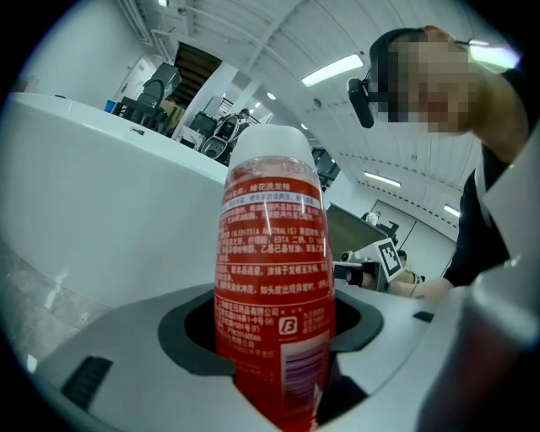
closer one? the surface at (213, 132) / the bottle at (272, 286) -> The nearer one is the bottle at (272, 286).
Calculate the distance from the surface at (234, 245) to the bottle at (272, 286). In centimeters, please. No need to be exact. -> Straight line: 3 centimeters.
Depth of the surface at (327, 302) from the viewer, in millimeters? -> Roughly 63 millimeters.
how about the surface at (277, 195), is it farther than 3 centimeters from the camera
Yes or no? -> yes
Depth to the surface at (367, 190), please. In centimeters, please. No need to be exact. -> Around 460 centimeters.
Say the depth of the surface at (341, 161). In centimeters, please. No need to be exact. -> About 416 centimeters from the camera.
